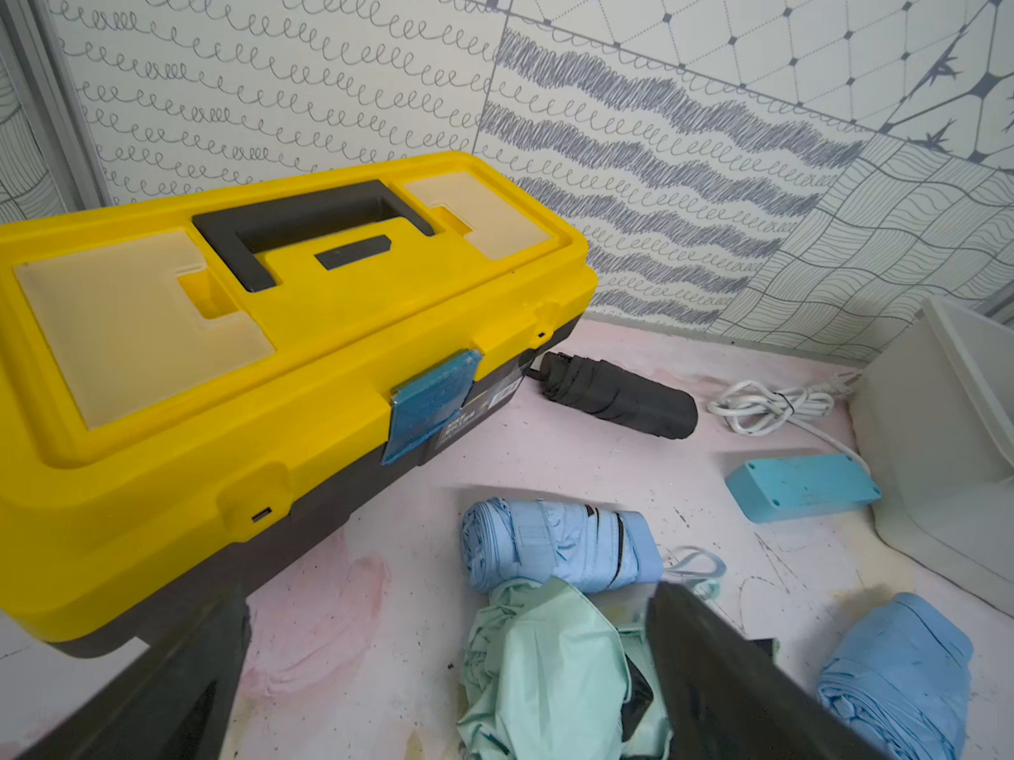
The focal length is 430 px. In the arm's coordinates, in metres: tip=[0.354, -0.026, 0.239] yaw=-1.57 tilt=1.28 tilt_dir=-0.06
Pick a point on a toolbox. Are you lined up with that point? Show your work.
Toolbox: at (197, 365)
Where the gripper would land, going straight down: (370, 751)
Error right in the image ≈ -0.095 m
Error up in the image ≈ 0.089 m
Image right, in the arm's axes = (cos(yaw), sin(yaw)) = (cos(-1.57), sin(-1.57)) = (0.001, -1.000)
Image up, in the arm's axes = (-sin(yaw), cos(yaw)) = (1.000, 0.001)
Move = error right × image right + error up × image up = -0.095 × (0.001, -1.000) + 0.089 × (1.000, 0.001) = (0.089, 0.095) m
Goal = tip + move = (0.354, -0.026) + (0.089, 0.095) = (0.443, 0.069) m
Length of the move = √(0.089² + 0.095²) = 0.130 m
Lined up (within 0.02 m)? 0.130 ≥ 0.02, so no
